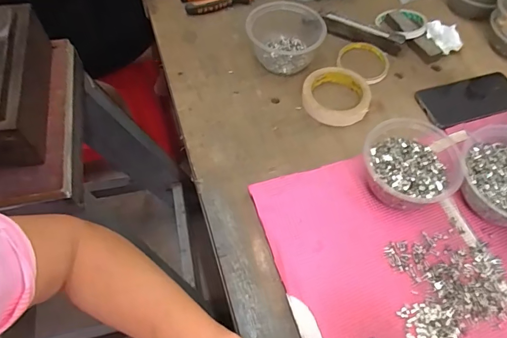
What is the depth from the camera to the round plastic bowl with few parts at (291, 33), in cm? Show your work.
Edges: (246, 33), (326, 33)
Physical span across the line of sight ≈ 12.4 cm
Apparent span = 326 - 246 = 80 px
Focal length ≈ 400 px
Depth = focal length * physical span / apparent span = 400 * 12.4 / 80 = 62.0 cm
